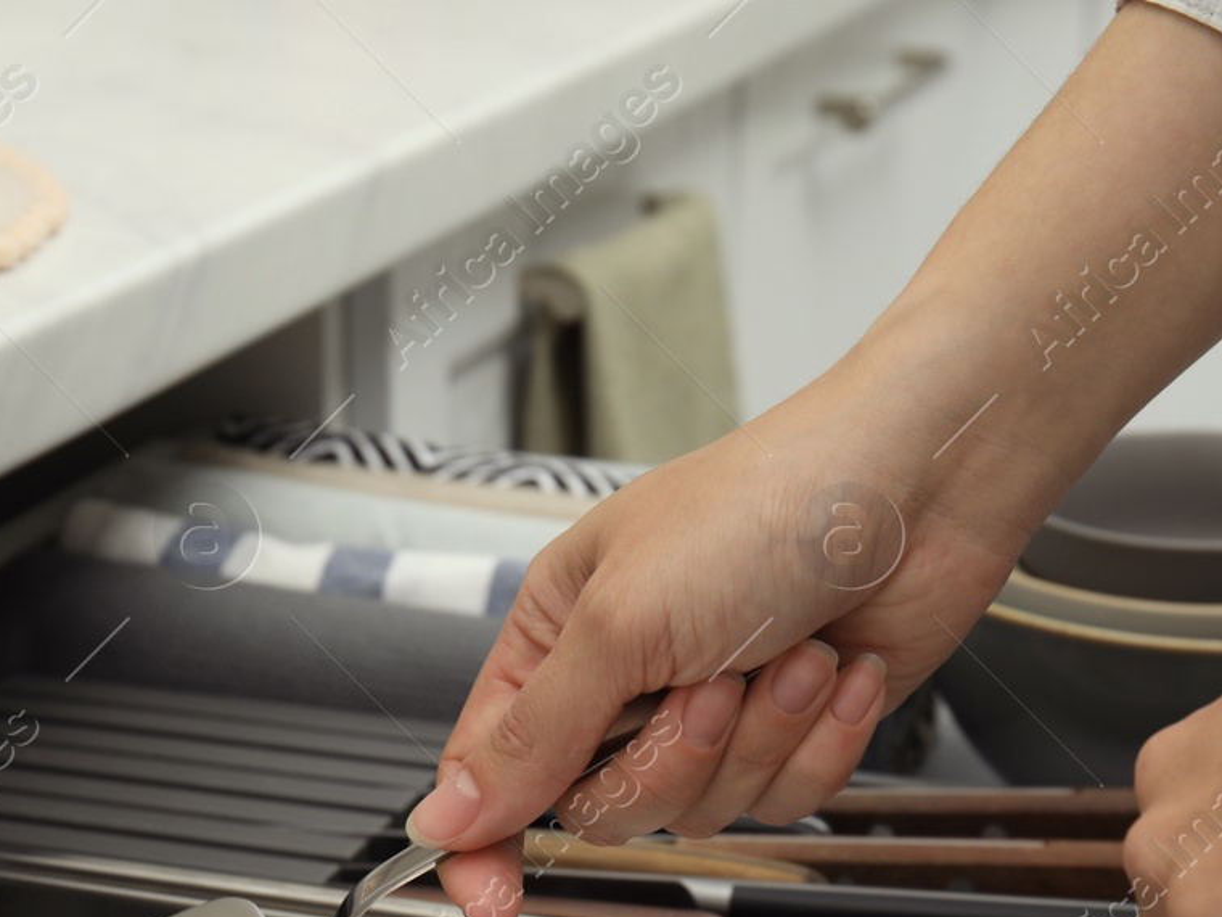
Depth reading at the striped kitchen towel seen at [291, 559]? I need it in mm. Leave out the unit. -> 1134
